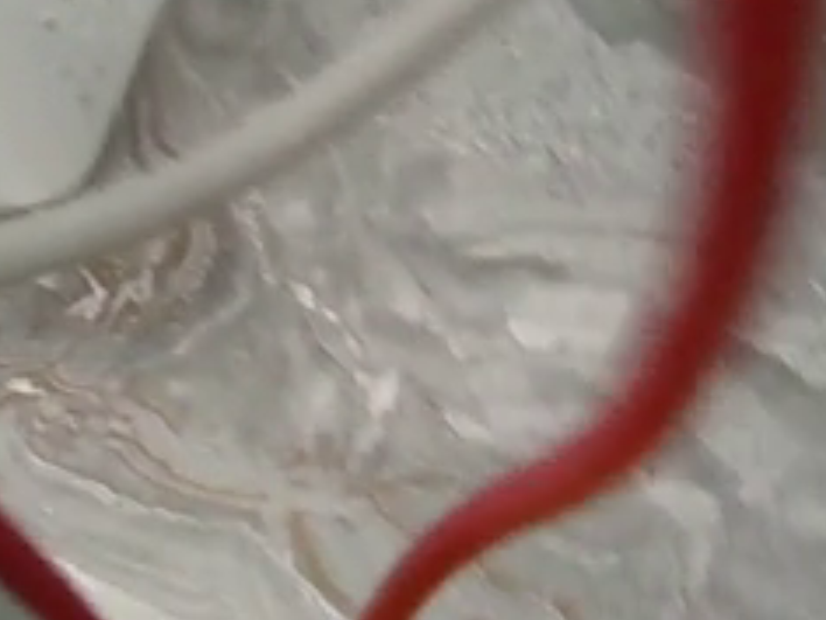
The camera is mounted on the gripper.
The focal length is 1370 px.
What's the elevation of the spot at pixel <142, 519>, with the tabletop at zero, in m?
0.000 m
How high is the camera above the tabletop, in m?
0.205 m
